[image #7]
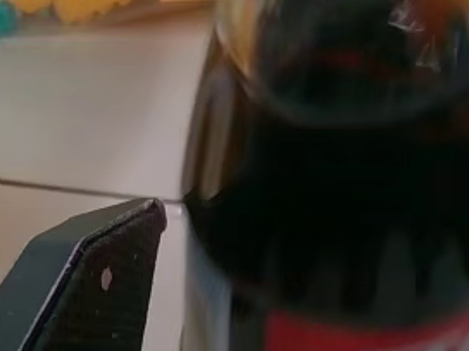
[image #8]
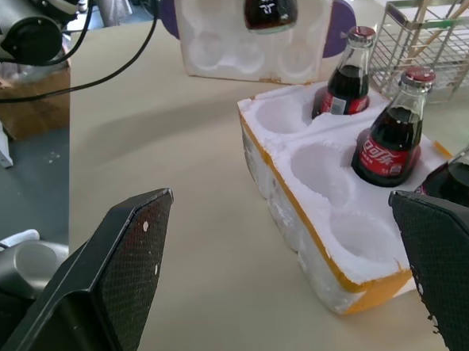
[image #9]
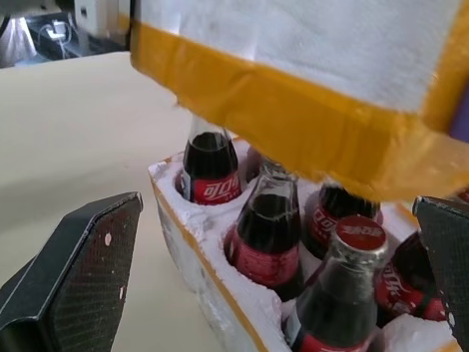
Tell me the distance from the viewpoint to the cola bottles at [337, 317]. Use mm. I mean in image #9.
Approximately 215mm.

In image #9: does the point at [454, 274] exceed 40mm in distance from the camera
Yes.

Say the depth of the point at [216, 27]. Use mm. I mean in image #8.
Approximately 528mm.

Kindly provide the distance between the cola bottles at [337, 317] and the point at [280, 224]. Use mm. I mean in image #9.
Approximately 71mm.

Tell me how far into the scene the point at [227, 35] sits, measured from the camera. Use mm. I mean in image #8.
Approximately 534mm.

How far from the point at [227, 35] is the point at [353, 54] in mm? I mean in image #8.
Approximately 267mm.

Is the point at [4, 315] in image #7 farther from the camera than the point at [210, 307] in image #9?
No.

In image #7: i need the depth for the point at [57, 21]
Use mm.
Approximately 335mm.

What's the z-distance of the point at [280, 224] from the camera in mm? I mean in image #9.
Approximately 263mm.

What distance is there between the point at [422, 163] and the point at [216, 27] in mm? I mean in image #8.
Approximately 390mm.

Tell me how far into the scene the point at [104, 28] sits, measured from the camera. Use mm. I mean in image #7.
Approximately 342mm.

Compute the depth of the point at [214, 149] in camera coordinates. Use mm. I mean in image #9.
Approximately 319mm.

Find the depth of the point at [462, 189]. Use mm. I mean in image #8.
Approximately 244mm.

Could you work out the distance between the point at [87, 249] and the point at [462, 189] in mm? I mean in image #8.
Approximately 277mm.

